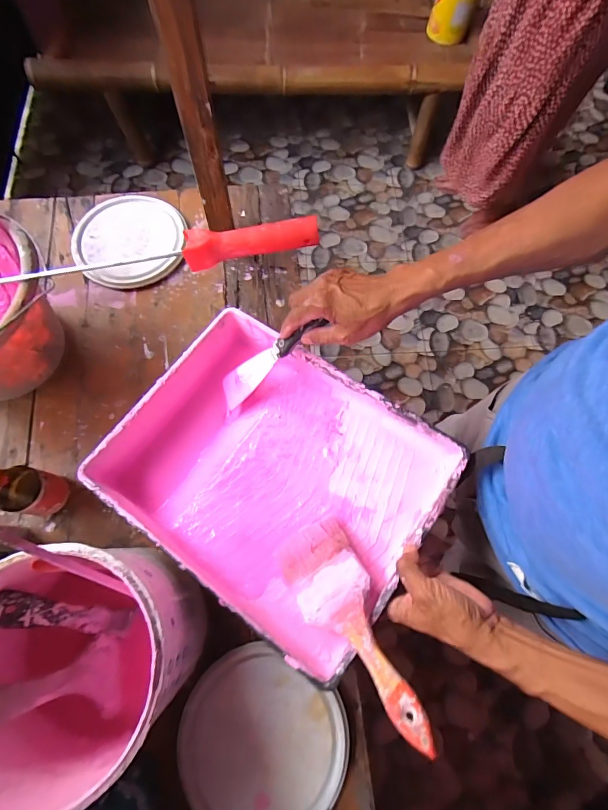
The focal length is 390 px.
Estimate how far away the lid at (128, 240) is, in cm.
63.5
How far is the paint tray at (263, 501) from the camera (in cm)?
46.7
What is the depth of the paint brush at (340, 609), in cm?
36.1
